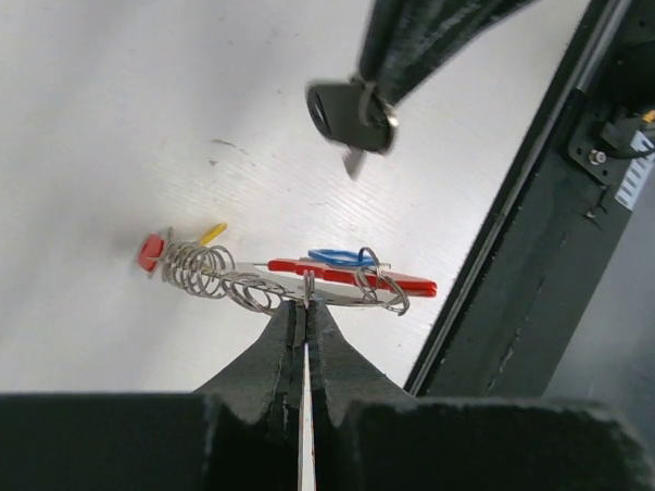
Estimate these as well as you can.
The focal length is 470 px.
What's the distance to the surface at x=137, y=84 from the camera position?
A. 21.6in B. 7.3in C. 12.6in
C

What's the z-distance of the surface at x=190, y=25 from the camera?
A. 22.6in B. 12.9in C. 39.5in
B

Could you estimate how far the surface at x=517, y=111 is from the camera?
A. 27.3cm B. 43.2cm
B

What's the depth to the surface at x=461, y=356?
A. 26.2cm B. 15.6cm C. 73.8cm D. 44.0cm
D

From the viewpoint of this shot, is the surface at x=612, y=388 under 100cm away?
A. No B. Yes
B

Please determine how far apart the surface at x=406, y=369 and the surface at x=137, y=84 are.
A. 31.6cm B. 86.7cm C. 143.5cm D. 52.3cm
A

